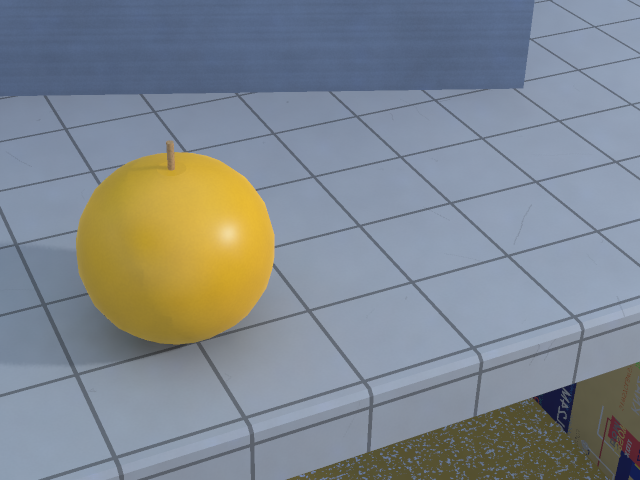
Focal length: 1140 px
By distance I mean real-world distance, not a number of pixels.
Straight-line distance, point (195,1) to point (72,258): 16.1 centimetres.
The estimated depth of point (130,156) from the camera is 52.2 centimetres.
For point (72,258) versus point (509,478), closer to the camera is point (72,258).
The distance from the camera to point (195,1) is 55.0 centimetres.
Point (489,84) sits 58.6 centimetres from the camera.
